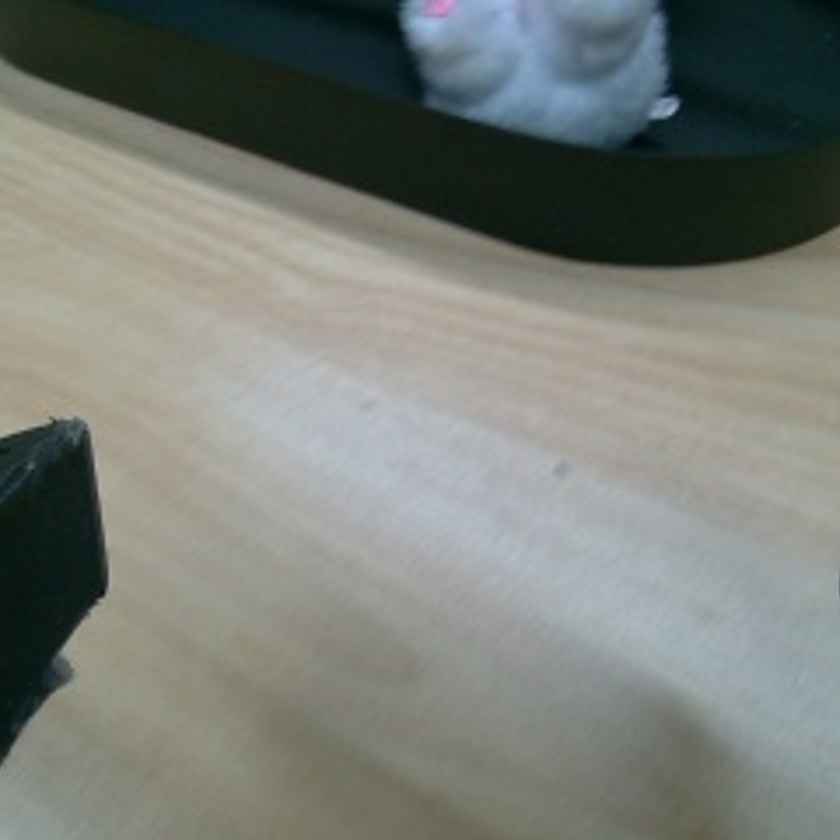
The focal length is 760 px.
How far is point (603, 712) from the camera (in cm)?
11.8
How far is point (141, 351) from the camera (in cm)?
16.1
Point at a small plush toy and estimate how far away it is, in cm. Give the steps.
Pixel: (547, 68)
Edge pixels: (421, 73), (666, 73)
Apparent size = 666 − 421 = 245 px
Real size ≈ 5.6 cm
Distance = focal length × real size / apparent size = 760 × 5.6 / 245 = 17.4 cm
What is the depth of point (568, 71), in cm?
16.5
